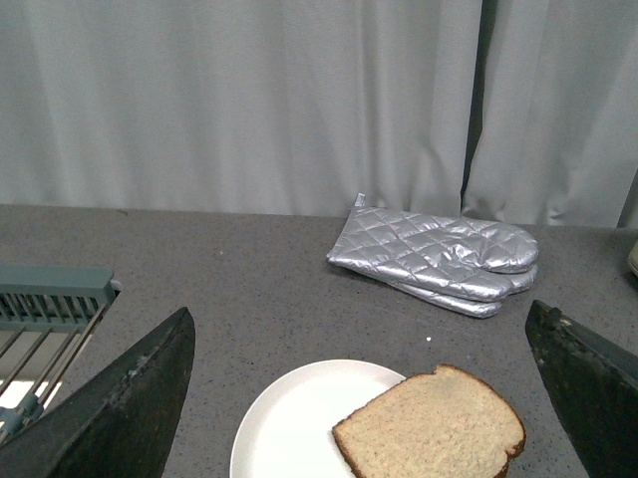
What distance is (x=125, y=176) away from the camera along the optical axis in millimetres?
636

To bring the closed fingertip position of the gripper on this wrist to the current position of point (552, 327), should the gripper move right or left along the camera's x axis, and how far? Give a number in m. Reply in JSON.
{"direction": "right", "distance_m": 0.042}

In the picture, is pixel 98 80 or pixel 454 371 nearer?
pixel 454 371

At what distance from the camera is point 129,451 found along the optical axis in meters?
0.071

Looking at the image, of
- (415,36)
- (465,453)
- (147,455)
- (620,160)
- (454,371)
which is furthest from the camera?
(620,160)

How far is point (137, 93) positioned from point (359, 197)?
35.7 cm

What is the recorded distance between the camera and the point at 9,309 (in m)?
0.499

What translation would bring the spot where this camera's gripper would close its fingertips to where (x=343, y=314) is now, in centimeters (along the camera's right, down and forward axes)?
(1.9, 6.4, 37.1)

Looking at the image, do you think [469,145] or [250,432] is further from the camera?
[469,145]

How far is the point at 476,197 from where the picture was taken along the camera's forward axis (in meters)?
0.622

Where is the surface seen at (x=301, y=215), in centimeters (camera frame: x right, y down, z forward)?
(-2.9, -4.8, 66.0)

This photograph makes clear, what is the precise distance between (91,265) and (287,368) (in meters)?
0.322

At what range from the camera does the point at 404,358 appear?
0.424m

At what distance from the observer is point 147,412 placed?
76 mm

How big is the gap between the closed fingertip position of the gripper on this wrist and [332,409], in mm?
297

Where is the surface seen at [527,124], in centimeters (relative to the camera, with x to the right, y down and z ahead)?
(30.0, -17.2, 56.7)

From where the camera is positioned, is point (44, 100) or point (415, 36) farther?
point (44, 100)

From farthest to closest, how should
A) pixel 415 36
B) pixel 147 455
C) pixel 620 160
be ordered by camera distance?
1. pixel 620 160
2. pixel 415 36
3. pixel 147 455

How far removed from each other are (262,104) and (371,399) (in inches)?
16.38

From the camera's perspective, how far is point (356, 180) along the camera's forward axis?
0.623 metres

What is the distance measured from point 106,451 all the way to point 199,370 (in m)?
0.357

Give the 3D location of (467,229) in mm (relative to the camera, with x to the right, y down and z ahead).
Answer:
(209, -22, 560)

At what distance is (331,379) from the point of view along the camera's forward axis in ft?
1.263

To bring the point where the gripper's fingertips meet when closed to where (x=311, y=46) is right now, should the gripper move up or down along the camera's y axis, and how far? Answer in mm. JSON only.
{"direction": "up", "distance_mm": 280}

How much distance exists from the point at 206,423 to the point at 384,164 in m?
0.426

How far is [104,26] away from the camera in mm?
517

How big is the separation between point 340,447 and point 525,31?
1.712 ft
